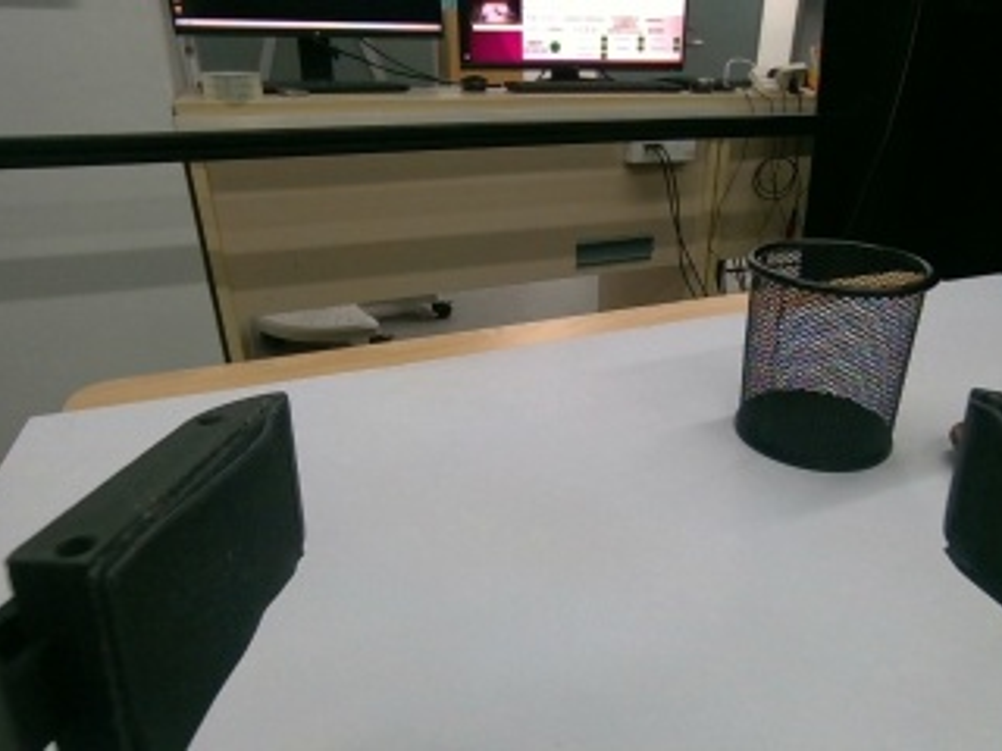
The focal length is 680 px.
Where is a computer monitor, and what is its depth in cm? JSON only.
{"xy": [558, 39], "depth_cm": 172.4}
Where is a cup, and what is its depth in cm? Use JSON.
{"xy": [837, 298], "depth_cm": 30.5}
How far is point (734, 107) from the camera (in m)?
1.636
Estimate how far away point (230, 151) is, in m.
0.991
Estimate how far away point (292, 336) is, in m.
1.935
